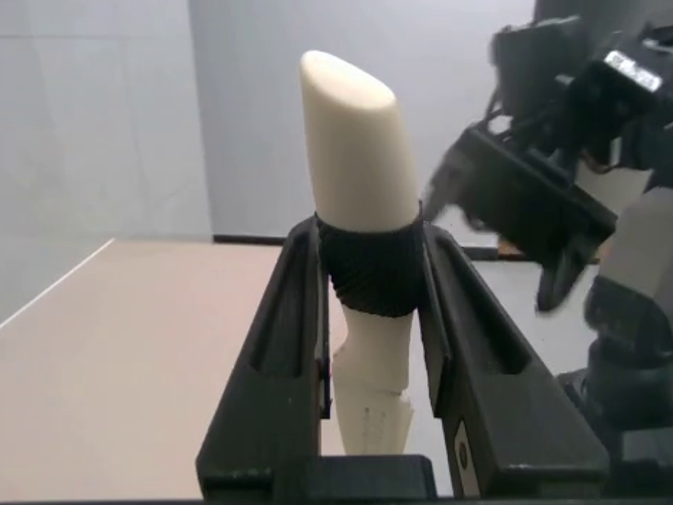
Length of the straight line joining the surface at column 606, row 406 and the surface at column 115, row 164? ~0.955 m
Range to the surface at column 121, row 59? ~0.967 m
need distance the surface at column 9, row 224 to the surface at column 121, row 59 ~0.455 m
